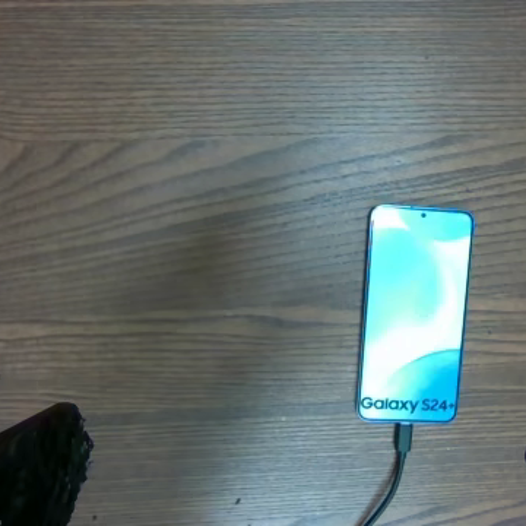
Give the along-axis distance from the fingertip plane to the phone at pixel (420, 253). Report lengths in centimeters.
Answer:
23.8 cm
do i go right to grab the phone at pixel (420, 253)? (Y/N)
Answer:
Y
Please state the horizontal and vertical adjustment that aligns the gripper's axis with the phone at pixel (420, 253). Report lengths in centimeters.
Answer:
right 7.3 cm and down 7.1 cm
